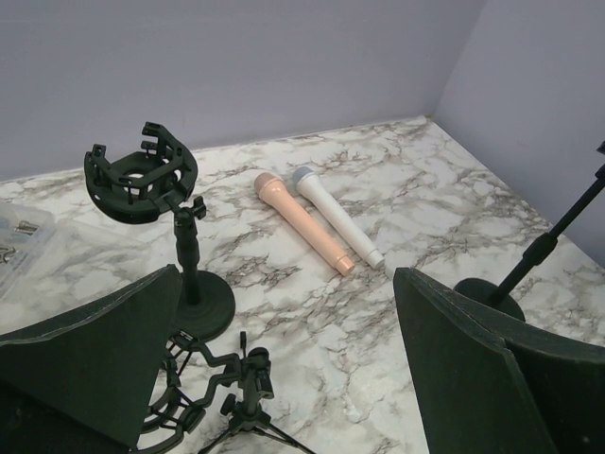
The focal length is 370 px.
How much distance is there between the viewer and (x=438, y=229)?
696 mm

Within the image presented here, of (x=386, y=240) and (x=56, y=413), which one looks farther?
(x=386, y=240)

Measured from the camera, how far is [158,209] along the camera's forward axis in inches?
14.16

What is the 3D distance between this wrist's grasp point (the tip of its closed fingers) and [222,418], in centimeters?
34.5

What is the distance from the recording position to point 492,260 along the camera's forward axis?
665mm

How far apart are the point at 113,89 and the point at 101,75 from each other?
2.7 centimetres

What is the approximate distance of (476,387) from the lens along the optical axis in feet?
0.265

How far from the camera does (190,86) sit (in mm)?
643

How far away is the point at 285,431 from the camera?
421 mm

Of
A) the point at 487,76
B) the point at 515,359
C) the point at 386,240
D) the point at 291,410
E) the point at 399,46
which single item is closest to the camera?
the point at 515,359

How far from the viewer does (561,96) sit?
73.1 centimetres

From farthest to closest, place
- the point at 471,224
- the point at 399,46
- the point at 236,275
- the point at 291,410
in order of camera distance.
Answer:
1. the point at 399,46
2. the point at 471,224
3. the point at 236,275
4. the point at 291,410

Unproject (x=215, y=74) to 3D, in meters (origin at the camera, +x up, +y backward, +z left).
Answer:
(0.276, -0.648, 0.158)

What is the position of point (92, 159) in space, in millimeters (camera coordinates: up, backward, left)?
(67, -340, 197)

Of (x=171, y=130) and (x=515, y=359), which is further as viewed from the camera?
(x=171, y=130)

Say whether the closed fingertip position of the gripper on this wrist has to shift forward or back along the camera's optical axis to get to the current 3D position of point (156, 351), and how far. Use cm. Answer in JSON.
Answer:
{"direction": "back", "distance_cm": 2.4}

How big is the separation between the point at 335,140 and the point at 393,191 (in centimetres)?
19.0

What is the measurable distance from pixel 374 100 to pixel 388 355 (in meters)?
0.605

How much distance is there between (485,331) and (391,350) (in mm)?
460

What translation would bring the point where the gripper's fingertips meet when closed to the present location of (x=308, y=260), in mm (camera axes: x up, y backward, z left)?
(-28, -445, -12)

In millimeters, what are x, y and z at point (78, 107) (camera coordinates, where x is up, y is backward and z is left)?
(198, -584, 360)

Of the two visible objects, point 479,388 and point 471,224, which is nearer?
point 479,388

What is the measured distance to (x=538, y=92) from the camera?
0.767m

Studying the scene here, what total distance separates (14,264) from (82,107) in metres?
0.263

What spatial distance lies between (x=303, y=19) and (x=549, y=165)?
590 millimetres

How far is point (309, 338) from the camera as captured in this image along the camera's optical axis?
0.505 metres

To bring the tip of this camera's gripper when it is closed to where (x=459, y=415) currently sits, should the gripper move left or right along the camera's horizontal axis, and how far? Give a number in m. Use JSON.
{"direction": "right", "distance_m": 0.044}
